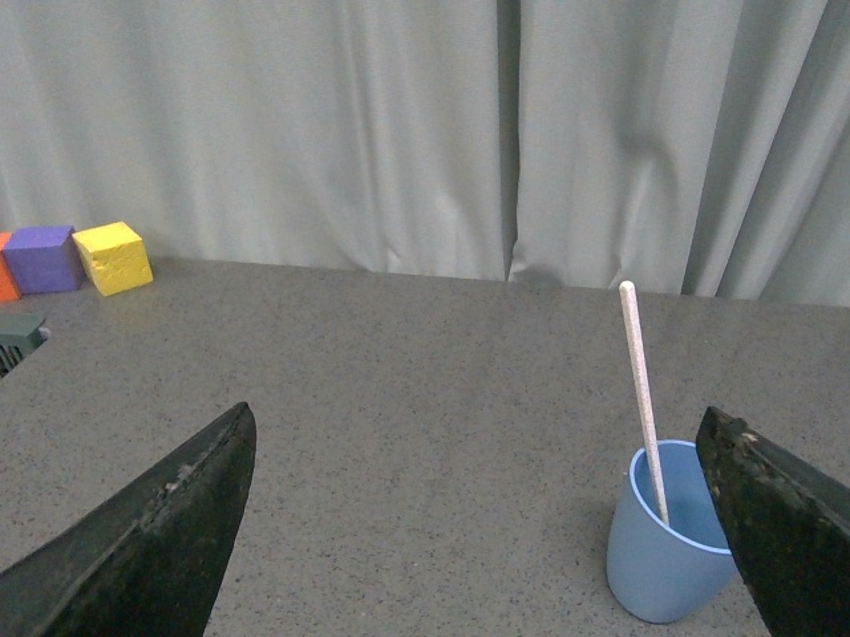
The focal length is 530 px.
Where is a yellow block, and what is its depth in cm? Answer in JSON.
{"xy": [113, 255], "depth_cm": 61.6}
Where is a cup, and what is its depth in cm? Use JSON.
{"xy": [664, 551], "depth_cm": 28.5}
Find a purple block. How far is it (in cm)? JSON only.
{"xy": [43, 258], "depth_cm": 60.7}
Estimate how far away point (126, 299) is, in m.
0.63
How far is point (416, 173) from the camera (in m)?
0.63
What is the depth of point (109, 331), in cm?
57.2
